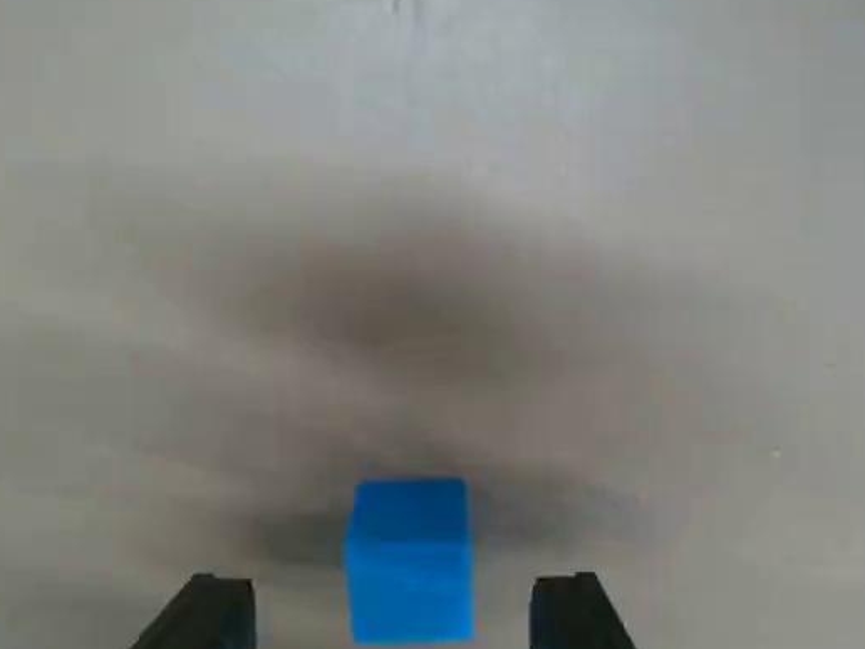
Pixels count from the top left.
Hey, how wide's the blue block? Answer: about 3.5 cm
